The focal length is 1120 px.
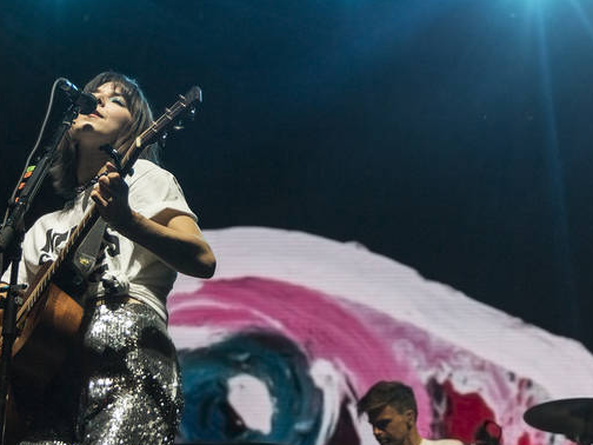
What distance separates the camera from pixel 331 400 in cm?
625

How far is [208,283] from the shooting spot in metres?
6.64

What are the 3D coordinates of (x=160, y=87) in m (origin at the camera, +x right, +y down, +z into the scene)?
(-0.83, -0.83, 7.06)

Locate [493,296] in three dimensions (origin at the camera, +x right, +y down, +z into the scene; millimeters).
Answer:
(1140, 427, 6411)

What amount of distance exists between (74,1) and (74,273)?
14.5 feet

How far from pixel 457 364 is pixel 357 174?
1310mm

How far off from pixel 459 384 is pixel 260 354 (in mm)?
1133

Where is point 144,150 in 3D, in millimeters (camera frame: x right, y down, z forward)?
(-439, -210, 3320)

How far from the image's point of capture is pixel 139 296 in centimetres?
314

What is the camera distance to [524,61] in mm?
6864

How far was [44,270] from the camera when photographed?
10.9 ft

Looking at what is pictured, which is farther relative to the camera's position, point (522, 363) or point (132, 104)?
point (522, 363)

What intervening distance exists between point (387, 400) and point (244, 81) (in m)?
2.22

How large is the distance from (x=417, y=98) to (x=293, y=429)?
2.16 metres

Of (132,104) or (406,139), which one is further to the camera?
(406,139)

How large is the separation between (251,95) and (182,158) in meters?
0.57

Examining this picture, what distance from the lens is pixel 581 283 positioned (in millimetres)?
6364

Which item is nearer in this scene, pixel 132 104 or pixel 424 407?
pixel 132 104

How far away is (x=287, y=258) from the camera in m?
6.61

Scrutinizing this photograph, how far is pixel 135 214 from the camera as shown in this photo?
9.55 ft

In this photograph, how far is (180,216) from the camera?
10.5 ft
